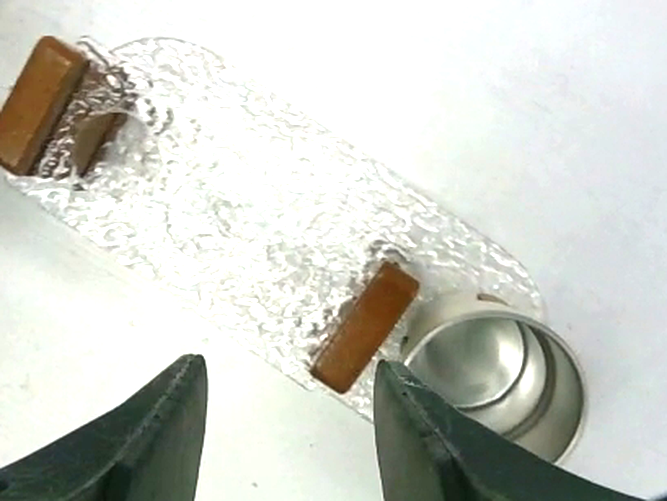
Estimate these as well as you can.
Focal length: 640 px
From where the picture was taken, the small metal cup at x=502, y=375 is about 34.5cm away.
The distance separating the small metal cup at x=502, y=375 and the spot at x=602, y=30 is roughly 18.1cm.
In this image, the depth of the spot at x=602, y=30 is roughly 32.9cm.
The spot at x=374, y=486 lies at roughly 35.9cm from the camera.
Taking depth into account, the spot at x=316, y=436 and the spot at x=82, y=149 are 19.6cm apart.
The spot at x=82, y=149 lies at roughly 29.7cm from the camera.
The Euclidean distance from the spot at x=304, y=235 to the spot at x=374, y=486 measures 14.8cm.
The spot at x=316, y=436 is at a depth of 35.8cm.
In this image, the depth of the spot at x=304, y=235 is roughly 34.5cm.
